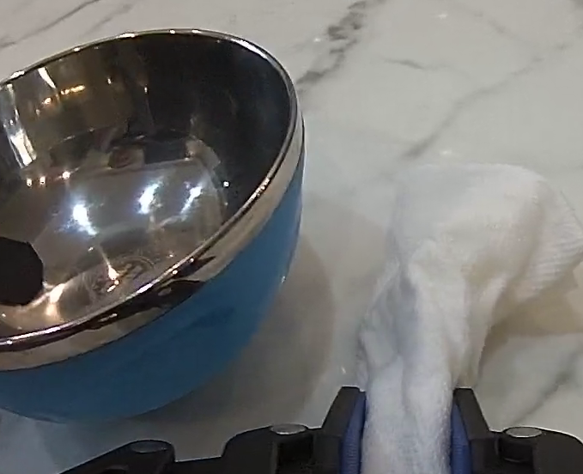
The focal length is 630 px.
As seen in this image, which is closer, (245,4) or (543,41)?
(543,41)

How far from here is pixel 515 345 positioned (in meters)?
0.183

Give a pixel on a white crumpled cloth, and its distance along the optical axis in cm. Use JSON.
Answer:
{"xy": [481, 231], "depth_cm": 15.0}

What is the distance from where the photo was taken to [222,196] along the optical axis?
0.672 ft

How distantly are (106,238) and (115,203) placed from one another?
0.041 ft

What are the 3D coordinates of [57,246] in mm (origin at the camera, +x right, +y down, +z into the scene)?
(-82, 3, 214)

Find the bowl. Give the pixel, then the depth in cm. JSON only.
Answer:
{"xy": [103, 188], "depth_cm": 22.2}

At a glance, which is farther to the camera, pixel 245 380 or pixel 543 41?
pixel 543 41

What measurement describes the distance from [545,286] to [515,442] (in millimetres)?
69

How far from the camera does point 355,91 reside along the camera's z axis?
296mm

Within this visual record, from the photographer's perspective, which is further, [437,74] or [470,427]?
[437,74]

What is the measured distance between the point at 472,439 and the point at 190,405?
0.355 ft

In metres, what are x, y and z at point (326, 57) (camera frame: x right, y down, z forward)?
(0.016, -0.092, 0.323)

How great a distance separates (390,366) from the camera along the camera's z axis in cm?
13.6

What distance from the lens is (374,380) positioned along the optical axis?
13.4 cm

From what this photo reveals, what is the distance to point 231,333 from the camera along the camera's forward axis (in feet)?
0.503

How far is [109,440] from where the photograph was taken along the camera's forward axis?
0.603 ft

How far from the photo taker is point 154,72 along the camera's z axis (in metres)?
0.209

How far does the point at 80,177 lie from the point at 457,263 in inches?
5.54
